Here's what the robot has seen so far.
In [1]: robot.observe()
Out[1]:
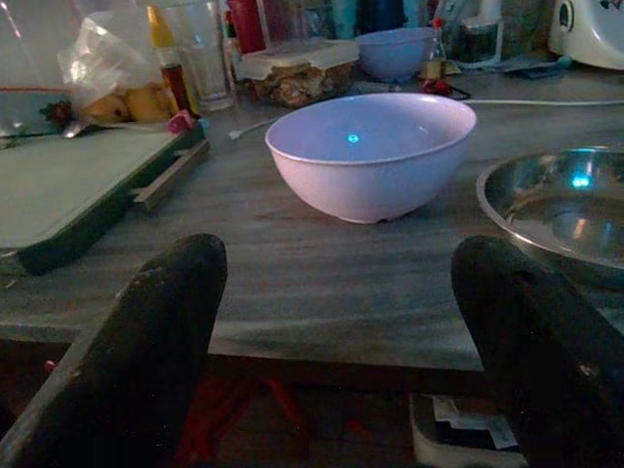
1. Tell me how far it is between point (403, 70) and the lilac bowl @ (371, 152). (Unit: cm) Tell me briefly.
It's about 31.4 centimeters.
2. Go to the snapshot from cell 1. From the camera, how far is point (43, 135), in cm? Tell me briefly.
That's 51.4 centimeters.
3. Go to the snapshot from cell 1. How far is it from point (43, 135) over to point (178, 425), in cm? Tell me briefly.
roughly 57.8 centimeters
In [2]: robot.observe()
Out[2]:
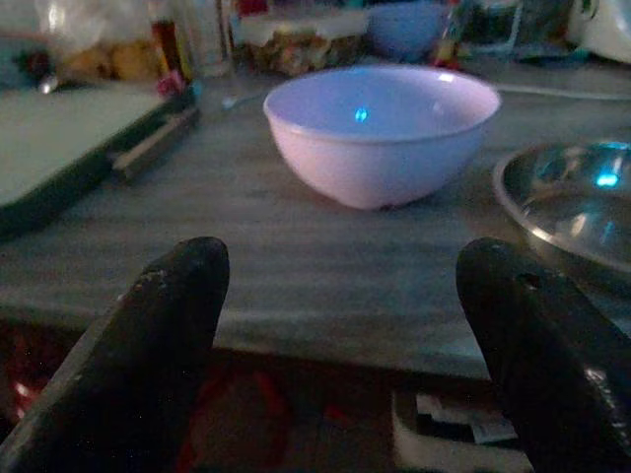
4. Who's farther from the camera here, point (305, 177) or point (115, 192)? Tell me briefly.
Point (115, 192), it's more distant.
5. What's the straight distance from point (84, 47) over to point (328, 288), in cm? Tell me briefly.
44.1 centimeters or so.
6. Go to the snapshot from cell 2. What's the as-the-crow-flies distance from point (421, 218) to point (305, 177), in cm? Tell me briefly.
That's roughly 7.2 centimeters.
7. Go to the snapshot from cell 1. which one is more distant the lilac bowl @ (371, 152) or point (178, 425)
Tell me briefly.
The lilac bowl @ (371, 152).
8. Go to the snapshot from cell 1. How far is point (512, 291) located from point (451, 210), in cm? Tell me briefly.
Roughly 20.5 centimeters.
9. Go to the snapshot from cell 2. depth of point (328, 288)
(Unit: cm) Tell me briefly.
It's about 19.4 centimeters away.
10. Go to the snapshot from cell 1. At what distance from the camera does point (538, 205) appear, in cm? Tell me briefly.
It's about 24.3 centimeters away.
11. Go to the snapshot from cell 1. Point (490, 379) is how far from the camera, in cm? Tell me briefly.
It's about 8.3 centimeters away.
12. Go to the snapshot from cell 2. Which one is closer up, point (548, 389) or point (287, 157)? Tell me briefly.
point (548, 389)
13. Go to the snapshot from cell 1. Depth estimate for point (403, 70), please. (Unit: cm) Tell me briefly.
Point (403, 70) sits about 56.2 centimeters away.
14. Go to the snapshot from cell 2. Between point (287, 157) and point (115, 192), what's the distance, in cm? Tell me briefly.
I get 14.1 centimeters.
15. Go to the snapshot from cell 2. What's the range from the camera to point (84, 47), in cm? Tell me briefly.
44.7 centimeters, roughly.
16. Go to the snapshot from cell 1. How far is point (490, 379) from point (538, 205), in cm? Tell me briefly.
About 19.5 centimeters apart.
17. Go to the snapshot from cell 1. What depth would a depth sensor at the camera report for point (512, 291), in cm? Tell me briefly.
The camera is 7.1 centimeters from point (512, 291).
